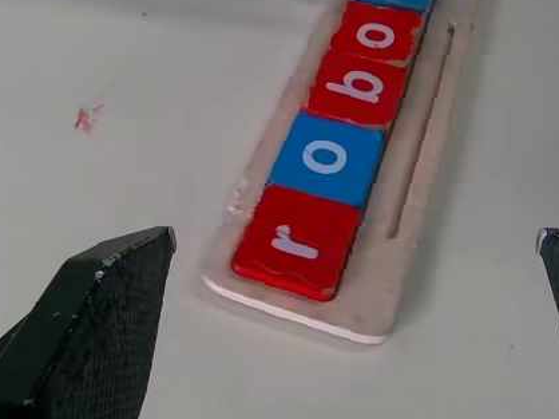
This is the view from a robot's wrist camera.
> the depth at the whole tray at <436, 126>?
Roughly 7.2in.
> Estimate the distance between the camera and the spot at <137, 350>.
I'd estimate 3.3in.
> what depth is the spot at <451, 63> at
About 7.8in from the camera.
